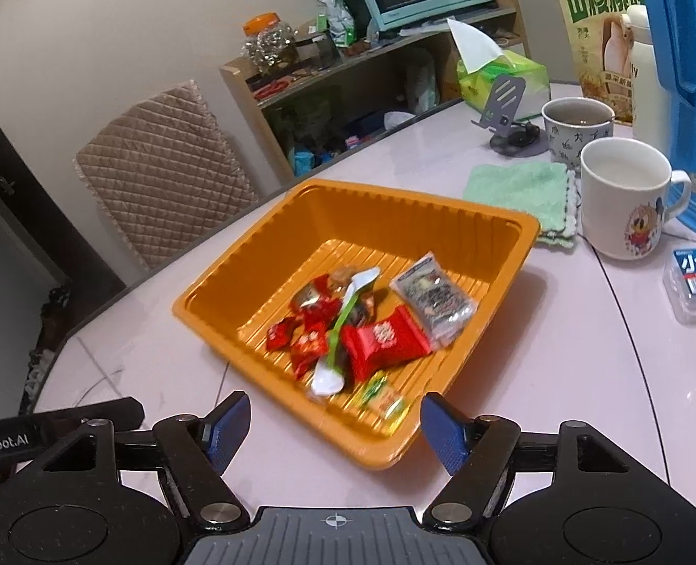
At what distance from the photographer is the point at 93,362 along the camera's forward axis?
1.568 ft

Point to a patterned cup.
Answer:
(576, 125)

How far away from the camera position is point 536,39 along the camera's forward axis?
98.4 centimetres

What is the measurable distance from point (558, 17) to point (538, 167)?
0.911 m

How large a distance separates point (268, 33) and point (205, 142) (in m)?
0.378

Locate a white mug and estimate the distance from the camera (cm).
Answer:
(626, 199), 24.2 cm

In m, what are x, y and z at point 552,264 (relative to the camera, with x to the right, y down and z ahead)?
(0.185, -0.018, 0.323)

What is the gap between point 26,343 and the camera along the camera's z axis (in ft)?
6.470

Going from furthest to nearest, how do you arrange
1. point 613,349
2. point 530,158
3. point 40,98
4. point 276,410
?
point 40,98
point 530,158
point 276,410
point 613,349

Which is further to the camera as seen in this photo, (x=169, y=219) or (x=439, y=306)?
(x=169, y=219)

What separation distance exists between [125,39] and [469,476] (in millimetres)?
1415

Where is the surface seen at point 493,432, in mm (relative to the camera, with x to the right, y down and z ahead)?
(34, 35, 83)

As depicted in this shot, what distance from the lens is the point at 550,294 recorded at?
0.303 meters

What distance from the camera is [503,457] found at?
0.072 meters

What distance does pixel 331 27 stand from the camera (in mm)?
1058

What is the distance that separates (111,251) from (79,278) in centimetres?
182.8

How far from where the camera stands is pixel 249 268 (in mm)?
404

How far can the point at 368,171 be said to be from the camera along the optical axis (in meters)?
0.550

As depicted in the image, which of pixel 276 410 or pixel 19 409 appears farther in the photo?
pixel 19 409
